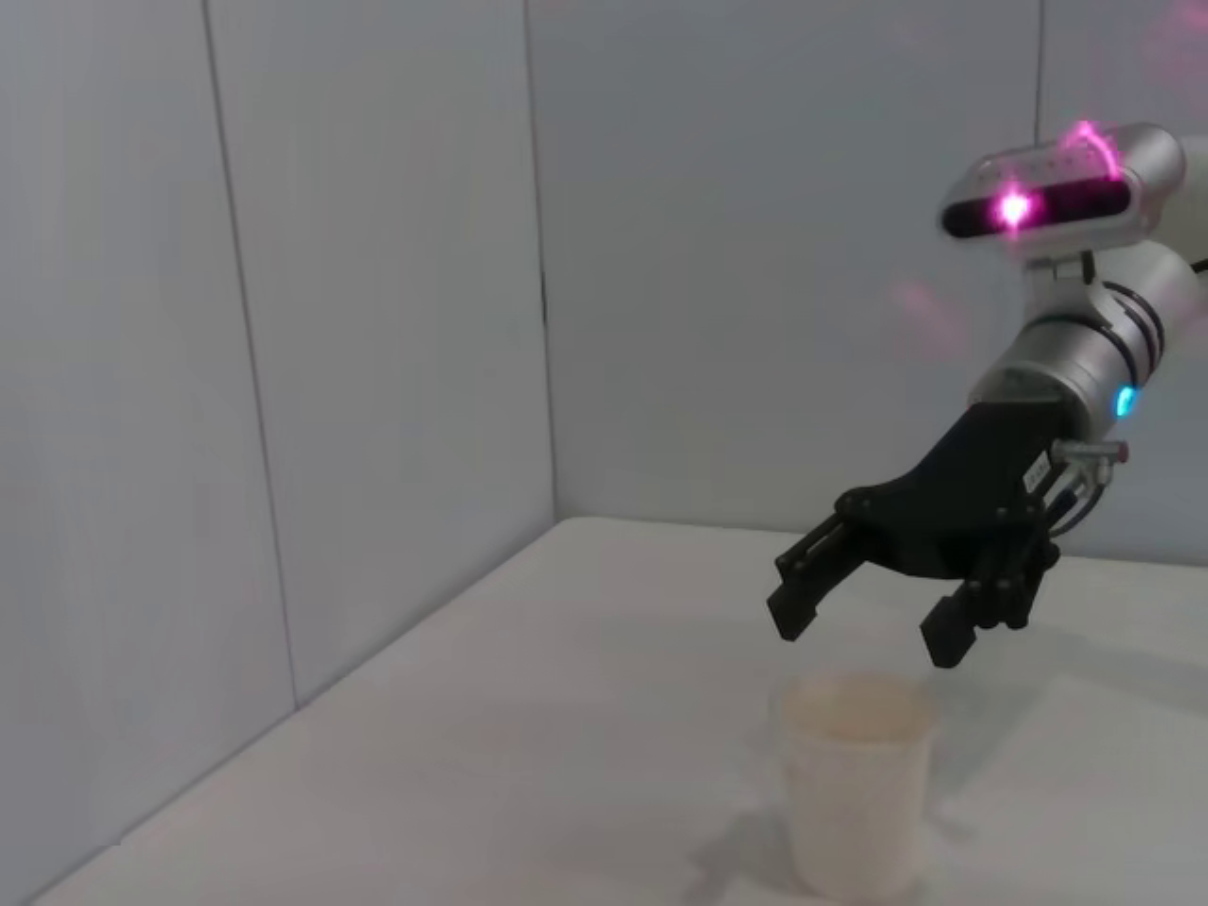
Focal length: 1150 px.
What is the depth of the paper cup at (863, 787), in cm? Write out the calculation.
Real span ≈ 6.1 cm
Endpoints: (784, 787), (927, 787)
Apparent span = 927 − 784 = 143 px
Distance from the camera = focal length × real span ÷ apparent span = 1150 × 6.1 ÷ 143 = 49.1 cm
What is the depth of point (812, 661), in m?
0.758
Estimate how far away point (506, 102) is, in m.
0.937
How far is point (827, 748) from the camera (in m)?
0.490
